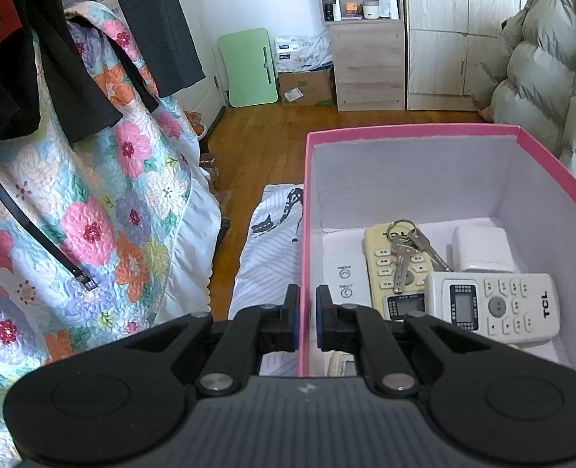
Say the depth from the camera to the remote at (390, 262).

approx. 24.8cm

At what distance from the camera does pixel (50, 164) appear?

approx. 46.7cm

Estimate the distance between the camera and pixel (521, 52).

approx. 66.2cm

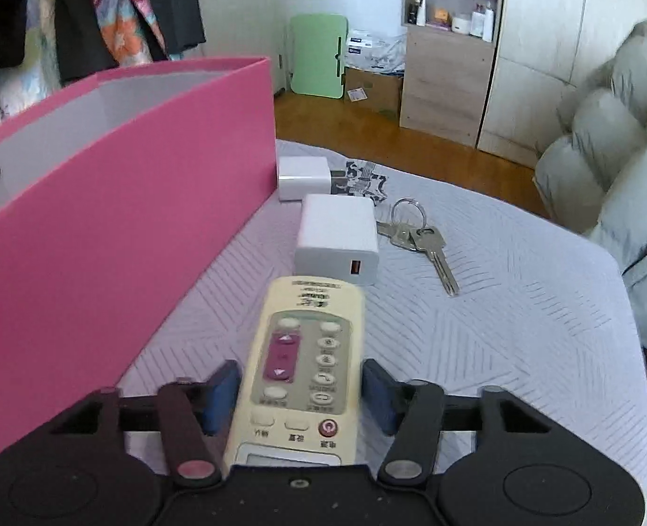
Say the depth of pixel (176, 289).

approx. 18.5cm

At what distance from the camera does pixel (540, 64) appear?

approx. 125.8cm

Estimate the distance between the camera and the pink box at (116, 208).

approx. 12.7cm

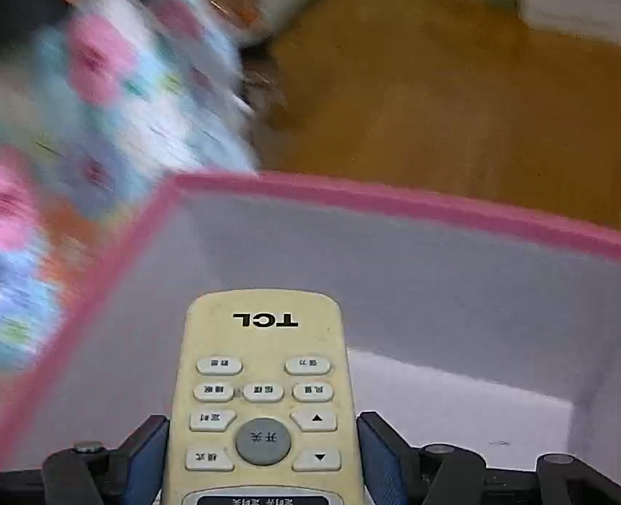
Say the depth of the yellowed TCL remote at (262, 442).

approx. 11.8cm

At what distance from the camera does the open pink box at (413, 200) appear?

approx. 19.5cm

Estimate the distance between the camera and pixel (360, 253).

approx. 22.5cm

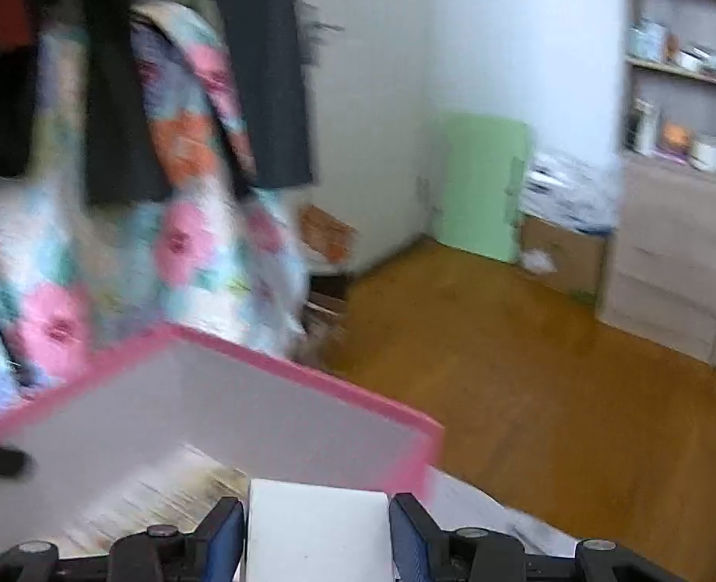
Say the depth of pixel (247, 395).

approx. 36.5cm

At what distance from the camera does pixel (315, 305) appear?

approx. 167.1cm

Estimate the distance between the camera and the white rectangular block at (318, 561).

approx. 11.5cm

